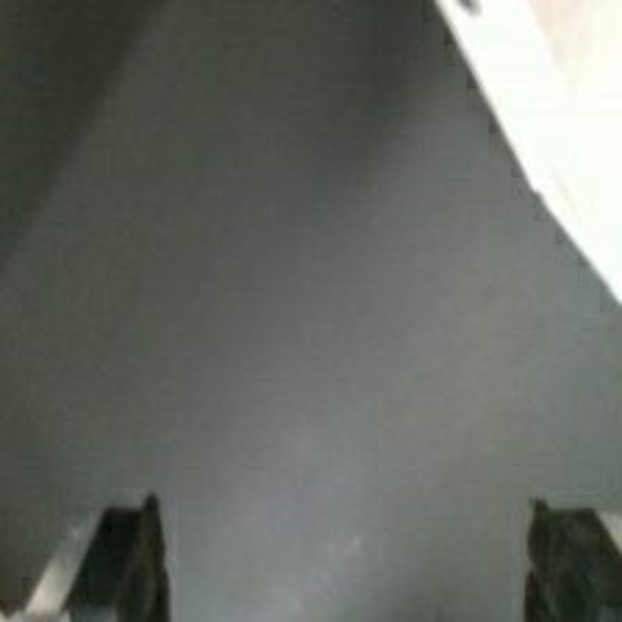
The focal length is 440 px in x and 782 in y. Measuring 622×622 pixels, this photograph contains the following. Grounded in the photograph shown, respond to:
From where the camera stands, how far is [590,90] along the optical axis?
11.9cm

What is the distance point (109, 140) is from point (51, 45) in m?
0.02

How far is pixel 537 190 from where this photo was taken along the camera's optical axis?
127 mm

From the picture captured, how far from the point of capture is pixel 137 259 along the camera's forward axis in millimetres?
132

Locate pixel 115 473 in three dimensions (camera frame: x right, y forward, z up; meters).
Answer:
(-0.069, 0.151, -0.032)

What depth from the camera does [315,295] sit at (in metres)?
0.14

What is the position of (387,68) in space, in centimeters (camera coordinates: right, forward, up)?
(2.0, 11.9, 3.6)

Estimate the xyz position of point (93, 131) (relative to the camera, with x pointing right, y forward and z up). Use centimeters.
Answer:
(-6.2, 12.4, 2.7)

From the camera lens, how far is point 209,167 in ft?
0.41

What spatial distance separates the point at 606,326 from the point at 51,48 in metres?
0.17

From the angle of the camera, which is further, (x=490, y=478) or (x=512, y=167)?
(x=490, y=478)

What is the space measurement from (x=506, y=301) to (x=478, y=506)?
4.5 centimetres

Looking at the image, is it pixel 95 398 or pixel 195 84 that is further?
pixel 95 398

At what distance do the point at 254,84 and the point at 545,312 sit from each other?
0.10 metres

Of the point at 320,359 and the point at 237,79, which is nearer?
the point at 237,79

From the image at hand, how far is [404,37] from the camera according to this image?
0.385 ft

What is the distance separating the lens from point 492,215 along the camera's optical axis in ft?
0.42

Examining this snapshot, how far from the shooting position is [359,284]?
0.14 metres

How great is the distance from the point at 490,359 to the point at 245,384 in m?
0.08

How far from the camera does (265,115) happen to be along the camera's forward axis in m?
0.12

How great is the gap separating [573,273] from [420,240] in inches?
1.84
